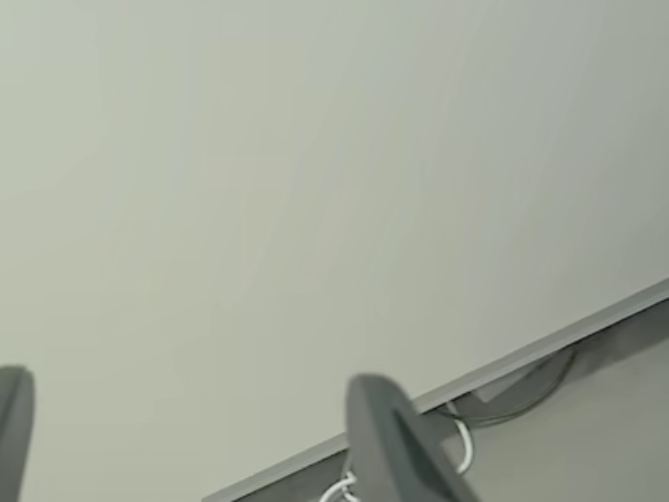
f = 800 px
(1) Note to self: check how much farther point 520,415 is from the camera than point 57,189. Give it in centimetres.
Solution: 15.1 cm
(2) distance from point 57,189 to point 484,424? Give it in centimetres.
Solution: 51.4 cm
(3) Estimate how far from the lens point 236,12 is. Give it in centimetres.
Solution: 67.2 cm
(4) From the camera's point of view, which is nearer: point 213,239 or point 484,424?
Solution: Point 213,239
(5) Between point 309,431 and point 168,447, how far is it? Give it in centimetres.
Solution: 15.9 cm
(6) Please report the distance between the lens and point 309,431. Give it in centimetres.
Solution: 86.1 cm
